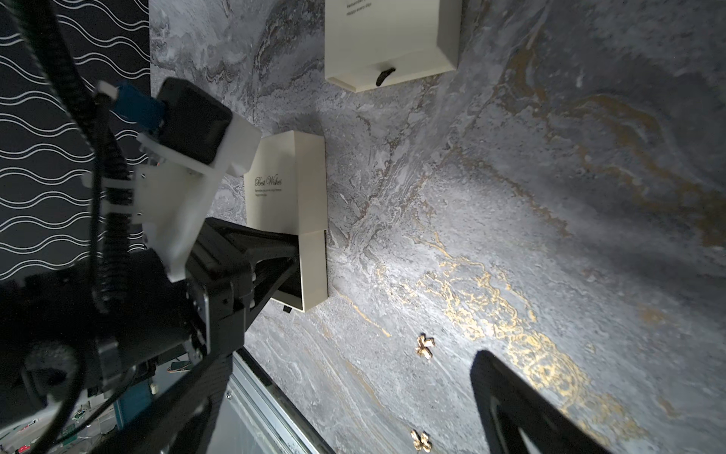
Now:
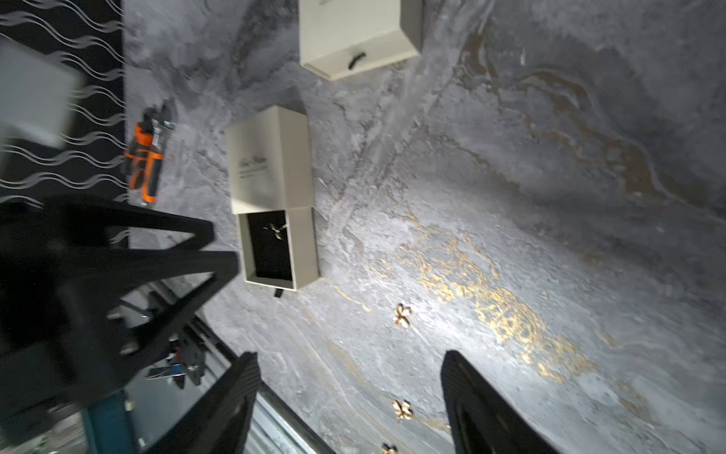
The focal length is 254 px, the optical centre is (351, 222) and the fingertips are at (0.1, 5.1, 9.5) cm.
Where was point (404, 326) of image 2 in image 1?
[426, 356]
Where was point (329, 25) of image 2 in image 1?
[357, 38]
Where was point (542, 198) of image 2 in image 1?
[594, 241]
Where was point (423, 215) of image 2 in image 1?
[452, 244]
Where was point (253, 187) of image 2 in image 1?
[267, 206]
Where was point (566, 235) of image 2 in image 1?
[622, 285]
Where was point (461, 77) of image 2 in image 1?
[504, 97]
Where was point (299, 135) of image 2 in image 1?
[315, 157]
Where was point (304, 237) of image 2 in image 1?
[315, 259]
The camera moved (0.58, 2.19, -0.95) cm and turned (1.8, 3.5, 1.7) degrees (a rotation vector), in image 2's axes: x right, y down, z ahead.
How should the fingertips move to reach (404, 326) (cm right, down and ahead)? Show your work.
Match in image 1: (426, 356)
Lens distortion: small
With the camera's turn undone = (426, 356) rotated by (-1.8, -3.5, -1.7) degrees = (415, 362)
Parallax in y = 362 - 326 = 36 px
Pixels from centre = 362 - 222 = 140 px
Depth = (focal length * move down - pixels from centre * move ahead) / parallax = (254 * 2.19 - 140 * (-0.95)) / 36 = (556.26 - (-133)) / 36 = 689.26 / 36 = 19.1 cm
Right of the camera: about 3.9 cm
Down from the camera: about 7.3 cm
From the fingertips = (right, down, depth) - fingertips = (3.9, 7.3, 19.1) - (0.1, 5.1, 9.5) = (3.8, 2.2, 9.6) cm
If I closed now, would that point be between the fingertips? no
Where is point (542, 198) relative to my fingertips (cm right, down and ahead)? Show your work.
Match in image 1: (594, 241)
Lens distortion: small
With the camera's turn undone = (594, 241) rotated by (-1.8, -3.5, -1.7) degrees = (567, 241)
Parallax in y = 241 - 198 = 43 px
Pixels from centre = 241 - 222 = 19 px
Depth = (focal length * move down - pixels from centre * move ahead) / parallax = (254 * 2.19 - 19 * (-0.95)) / 43 = (556.26 - (-18.05)) / 43 = 574.31 / 43 = 13.4 cm
Right of the camera: about 10.1 cm
Down from the camera: about -1.1 cm
From the fingertips = (right, down, depth) - fingertips = (10.1, -1.1, 13.4) - (0.1, 5.1, 9.5) = (10.0, -6.2, 3.9) cm
If I closed now, would that point be between the fingertips? no
